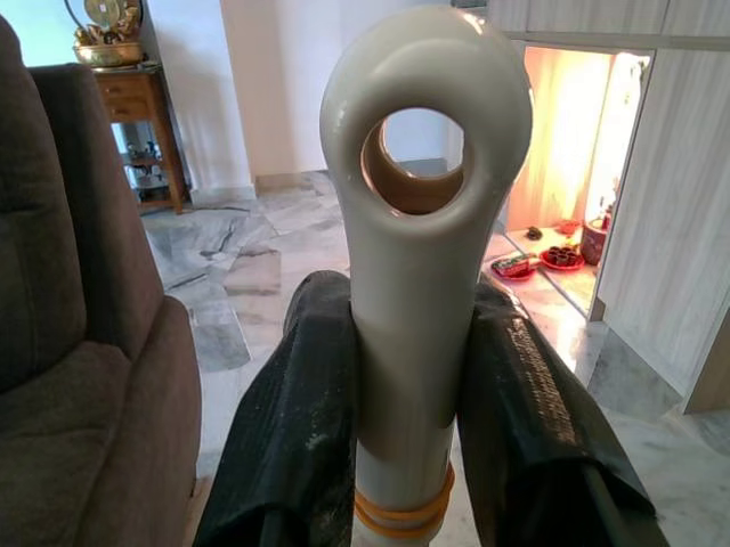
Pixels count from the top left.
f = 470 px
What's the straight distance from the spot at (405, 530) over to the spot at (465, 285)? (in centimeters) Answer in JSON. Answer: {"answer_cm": 5.9}
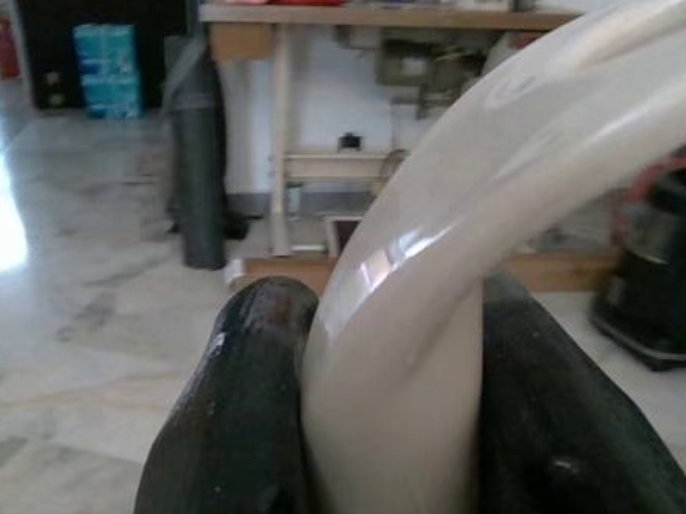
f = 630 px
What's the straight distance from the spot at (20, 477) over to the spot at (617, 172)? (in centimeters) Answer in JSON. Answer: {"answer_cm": 113.8}
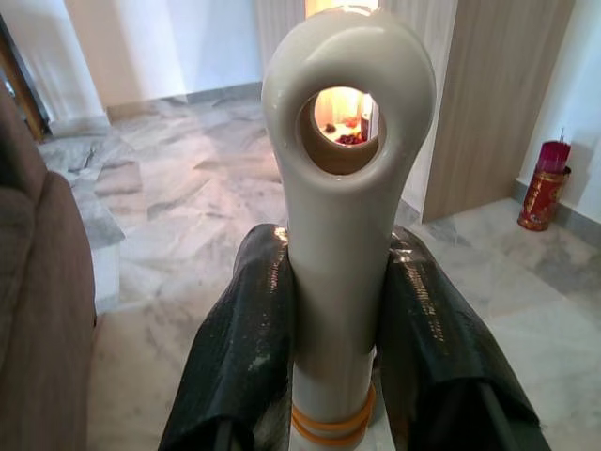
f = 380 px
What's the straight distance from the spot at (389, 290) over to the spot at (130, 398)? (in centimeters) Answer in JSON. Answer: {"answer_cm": 99.3}
